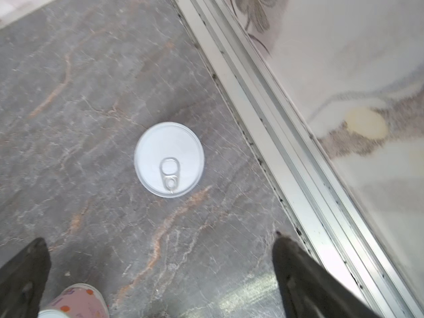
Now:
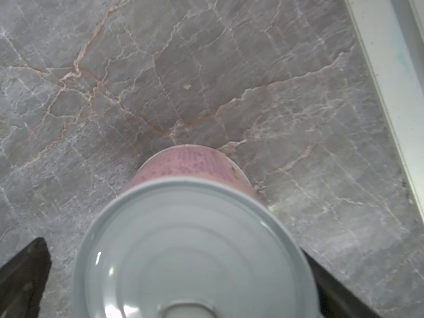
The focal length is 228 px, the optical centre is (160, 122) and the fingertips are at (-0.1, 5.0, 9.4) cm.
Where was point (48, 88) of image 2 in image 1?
[102, 117]
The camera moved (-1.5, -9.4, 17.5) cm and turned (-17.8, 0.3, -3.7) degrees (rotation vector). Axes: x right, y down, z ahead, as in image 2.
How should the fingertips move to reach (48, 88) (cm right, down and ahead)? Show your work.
In image 1: (102, 117)
Lens distortion: small
Without the rotation = (102, 117) rotated by (17.8, -0.3, 3.7) degrees = (100, 39)
Parallax in x = 100 - 48 = 52 px
Pixels from centre = 100 - 160 = -60 px
Depth = (focal length * move right - pixels from centre * move ahead) / parallax = (228 * (-1.5) - (-60) * 17.5) / 52 = (-342 - (-1050)) / 52 = 708 / 52 = 13.6 cm
Right of the camera = (x - centre x) * depth / focal length = (48 - 160) * 13.6 / 228 = -6.7 cm
Down from the camera = (y - centre y) * depth / focal length = (88 - 122) * 13.6 / 228 = -2.0 cm
Offset = (right, down, depth) - fingertips = (-6.7, -2.0, 13.6) - (-0.1, 5.0, 9.4) = (-6.6, -7.0, 4.2) cm
If I closed now, would that point be between the fingertips? no
